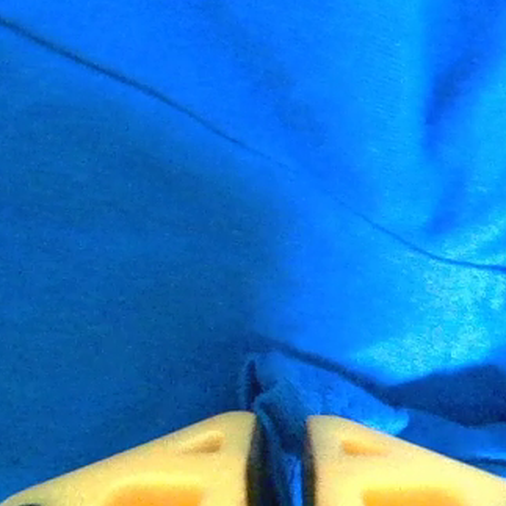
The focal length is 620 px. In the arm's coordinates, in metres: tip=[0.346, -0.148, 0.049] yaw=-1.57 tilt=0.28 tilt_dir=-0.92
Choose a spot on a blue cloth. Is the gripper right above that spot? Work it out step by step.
Blue cloth: at (390, 135)
Where the gripper would land: (278, 431)
Offset right in the image ≈ 0.020 m
Offset up in the image ≈ 0.044 m
Image right, in the arm's axes = (cos(yaw), sin(yaw)) = (cos(-1.57), sin(-1.57)) = (0.001, -1.000)
Image up, in the arm's axes = (-sin(yaw), cos(yaw)) = (1.000, 0.001)
Move = offset right × image right + offset up × image up = 0.020 × (0.001, -1.000) + 0.044 × (1.000, 0.001) = (0.044, -0.020) m
New position = tip + move = (0.346, -0.148) + (0.044, -0.020) = (0.390, -0.168) m
Length of the move = √(0.044² + (-0.020)²) = 0.048 m
Lined up (within 0.02 m)? 0.048 ≥ 0.02, so no
